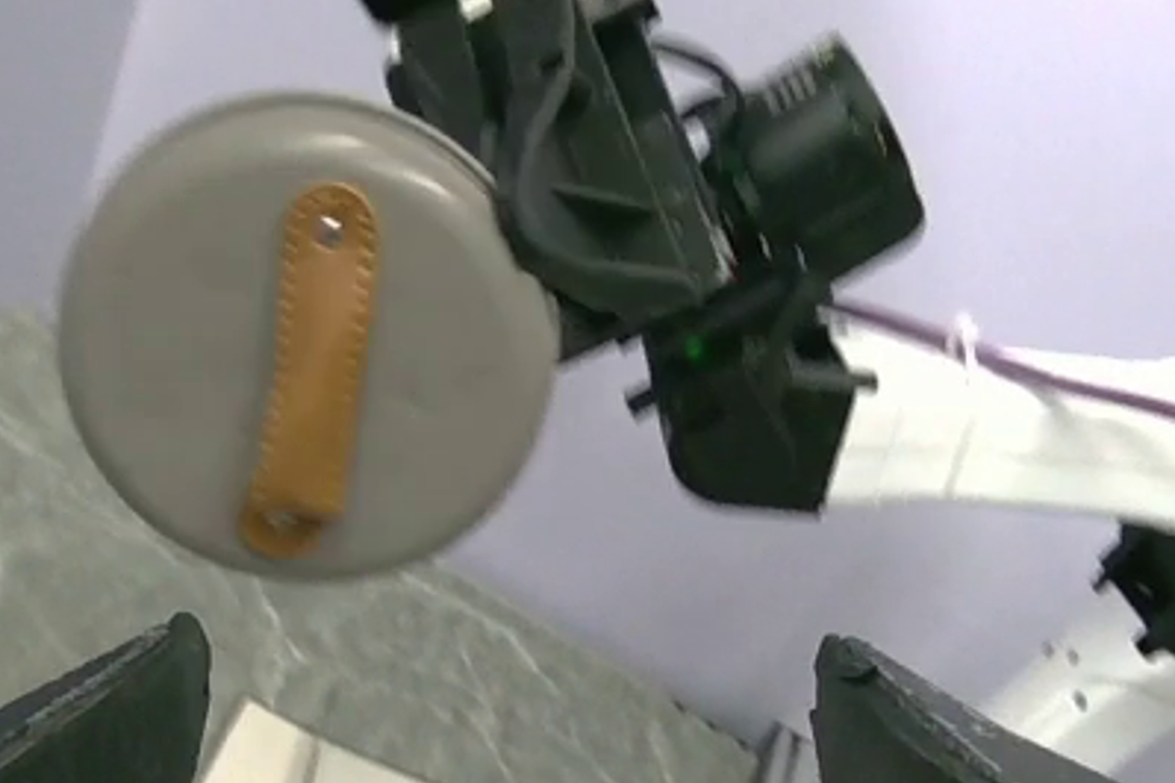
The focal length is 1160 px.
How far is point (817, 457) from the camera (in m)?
0.419
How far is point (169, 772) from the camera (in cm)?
13.6
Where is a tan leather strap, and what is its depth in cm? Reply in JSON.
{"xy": [331, 234], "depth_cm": 22.9}
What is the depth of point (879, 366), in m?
0.418
